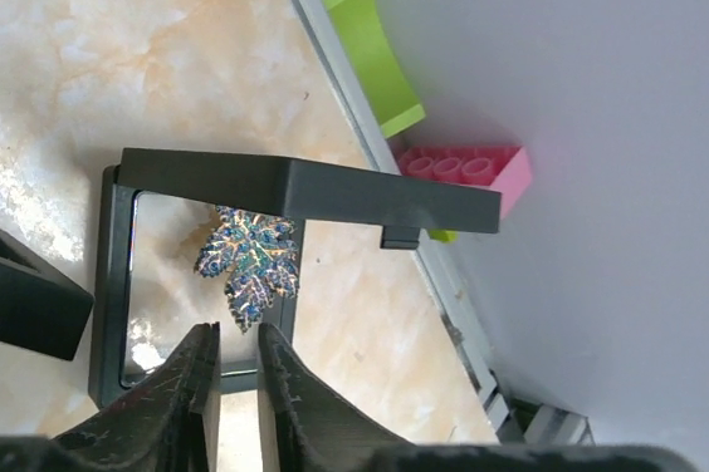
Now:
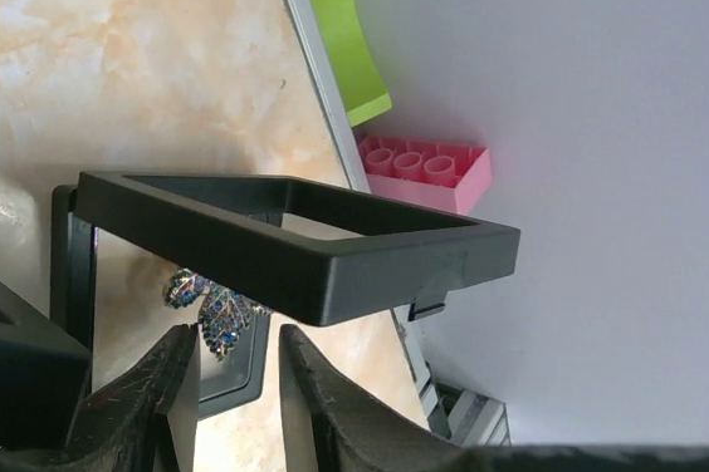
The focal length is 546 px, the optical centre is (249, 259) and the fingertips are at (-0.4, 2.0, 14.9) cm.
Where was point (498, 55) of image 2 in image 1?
[519, 58]
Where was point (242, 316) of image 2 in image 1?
[266, 294]
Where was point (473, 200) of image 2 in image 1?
[514, 198]
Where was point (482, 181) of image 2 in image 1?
[521, 179]
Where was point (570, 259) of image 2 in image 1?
[623, 254]
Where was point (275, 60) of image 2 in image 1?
[298, 76]
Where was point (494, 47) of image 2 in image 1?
[514, 51]
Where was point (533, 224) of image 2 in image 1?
[579, 221]
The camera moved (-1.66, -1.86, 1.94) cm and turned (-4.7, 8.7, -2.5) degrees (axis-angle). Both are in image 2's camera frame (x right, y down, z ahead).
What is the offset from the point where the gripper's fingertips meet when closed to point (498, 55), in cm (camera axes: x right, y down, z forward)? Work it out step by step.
Same point in image 1: (519, 58)
Lens distortion: small
With the camera's turn undone = (519, 58) rotated by (4.7, -8.7, 2.5) degrees = (438, 30)
Disparity in x = 438 − 498 = -60 px
Pixels from centre = 438 − 249 = 189 px
Depth = (focal length × move right − pixels from centre × move ahead) ÷ disparity = (546 × (-1.66) − 189 × 1.94) ÷ (-60) = (-906.36 − 366.66) ÷ (-60) = -1273.02 ÷ (-60) = 21.2 cm
Right of the camera ≈ 9.8 cm
Down from the camera ≈ -8.0 cm
Offset = (right, down, depth) − fingertips = (9.8, -8.0, 21.2) − (-0.4, 2.0, 14.9) = (10.2, -10.0, 6.3) cm
Between the fingers? no
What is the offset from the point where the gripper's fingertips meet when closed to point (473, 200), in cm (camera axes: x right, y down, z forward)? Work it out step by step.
Same point in image 1: (514, 198)
Lens distortion: small
With the camera's turn undone = (514, 198) rotated by (4.7, -8.7, 2.5) degrees = (423, 166)
Disparity in x = 423 − 473 = -50 px
Pixels from centre = 423 − 249 = 174 px
Depth = (focal length × move right − pixels from centre × move ahead) ÷ disparity = (546 × (-1.66) − 174 × 1.94) ÷ (-50) = (-906.36 − 337.56) ÷ (-50) = -1243.92 ÷ (-50) = 24.9 cm
Right of the camera = (x − centre x) × depth ÷ focal length = (473 − 249) × 24.9 ÷ 546 = 10.2 cm
Down from the camera = (y − centre y) × depth ÷ focal length = (200 − 259) × 24.9 ÷ 546 = -2.7 cm
Offset = (right, down, depth) − fingertips = (10.2, -2.7, 24.9) − (-0.4, 2.0, 14.9) = (10.6, -4.7, 10.0) cm
Between the fingers? no
